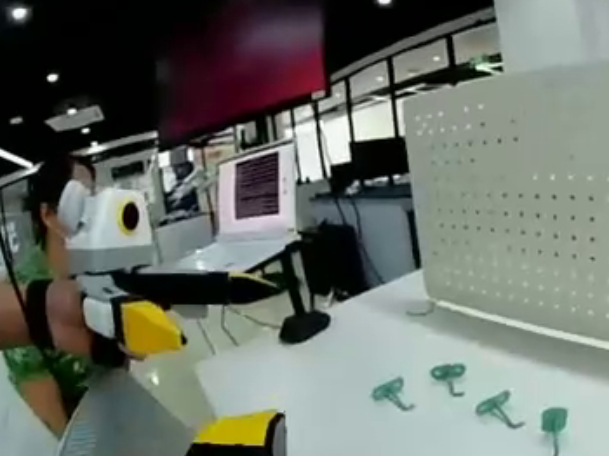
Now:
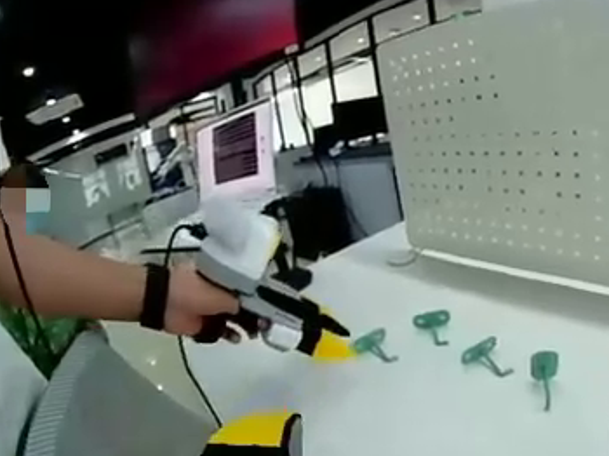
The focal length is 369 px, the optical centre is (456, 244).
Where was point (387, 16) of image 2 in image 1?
[407, 56]
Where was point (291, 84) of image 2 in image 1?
[310, 118]
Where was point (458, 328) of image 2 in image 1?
[473, 380]
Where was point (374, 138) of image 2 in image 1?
[391, 179]
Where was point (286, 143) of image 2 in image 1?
[302, 176]
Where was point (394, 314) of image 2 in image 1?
[411, 364]
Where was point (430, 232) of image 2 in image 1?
[448, 284]
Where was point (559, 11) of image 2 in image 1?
[580, 76]
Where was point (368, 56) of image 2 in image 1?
[386, 95]
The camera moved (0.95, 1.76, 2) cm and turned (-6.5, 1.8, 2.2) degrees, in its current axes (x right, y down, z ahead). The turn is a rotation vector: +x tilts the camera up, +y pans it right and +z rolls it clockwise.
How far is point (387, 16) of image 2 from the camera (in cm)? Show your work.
In image 1: (407, 56)
Lens distortion: too large to triangulate
Estimated depth: about 396.6 cm
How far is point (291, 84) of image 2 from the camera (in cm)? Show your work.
In image 1: (310, 118)
Lens distortion: too large to triangulate
Estimated depth: about 499.3 cm
